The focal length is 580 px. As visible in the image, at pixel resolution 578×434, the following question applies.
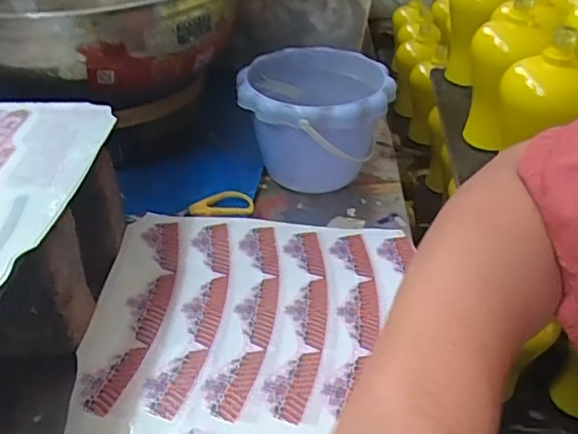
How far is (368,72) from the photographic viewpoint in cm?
62.6

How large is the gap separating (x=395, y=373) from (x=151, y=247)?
333 mm

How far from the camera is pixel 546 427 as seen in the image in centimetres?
74.6

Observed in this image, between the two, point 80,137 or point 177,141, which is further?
point 177,141

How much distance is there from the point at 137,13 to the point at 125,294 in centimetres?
25.5

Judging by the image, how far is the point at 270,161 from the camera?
1.995 ft

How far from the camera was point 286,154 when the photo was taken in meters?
0.581

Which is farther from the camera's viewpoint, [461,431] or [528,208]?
[528,208]

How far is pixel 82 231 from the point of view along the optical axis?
436mm

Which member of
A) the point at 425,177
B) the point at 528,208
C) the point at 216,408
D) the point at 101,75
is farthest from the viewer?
the point at 425,177

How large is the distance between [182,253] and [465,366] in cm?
33.8

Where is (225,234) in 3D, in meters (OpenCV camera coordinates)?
(-0.061, 0.016, 0.551)

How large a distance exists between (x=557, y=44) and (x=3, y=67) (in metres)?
0.550

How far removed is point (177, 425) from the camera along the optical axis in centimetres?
39.3

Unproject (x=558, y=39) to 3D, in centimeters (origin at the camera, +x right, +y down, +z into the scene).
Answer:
(29.4, -19.4, 62.9)

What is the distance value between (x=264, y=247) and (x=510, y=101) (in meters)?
0.352

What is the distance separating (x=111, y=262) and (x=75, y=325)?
0.245ft

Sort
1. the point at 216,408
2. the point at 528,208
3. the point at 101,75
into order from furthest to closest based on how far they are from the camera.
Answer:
1. the point at 101,75
2. the point at 216,408
3. the point at 528,208

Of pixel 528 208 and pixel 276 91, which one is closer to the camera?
pixel 528 208

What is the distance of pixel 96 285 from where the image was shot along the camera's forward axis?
1.525ft

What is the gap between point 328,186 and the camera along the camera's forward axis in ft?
2.002

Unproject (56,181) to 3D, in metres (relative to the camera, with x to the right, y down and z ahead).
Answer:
(-0.159, -0.024, 0.395)

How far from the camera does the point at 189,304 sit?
0.488 meters
